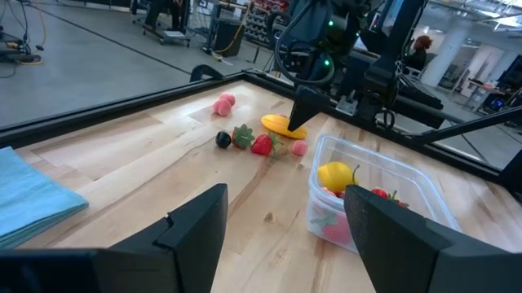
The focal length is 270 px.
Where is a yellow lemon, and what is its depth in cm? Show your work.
Pixel: (334, 176)
Edge pixels: (338, 162), (338, 191)
Apparent size = 191 - 162 = 29 px
Real size ≈ 4.3 cm
Distance from the camera = focal length · real size / apparent size = 270 · 4.3 / 29 = 40.0 cm
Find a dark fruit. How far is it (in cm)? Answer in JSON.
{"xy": [223, 139], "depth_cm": 43.4}
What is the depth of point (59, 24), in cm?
316.6
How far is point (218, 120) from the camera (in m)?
0.530
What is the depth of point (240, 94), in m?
0.700
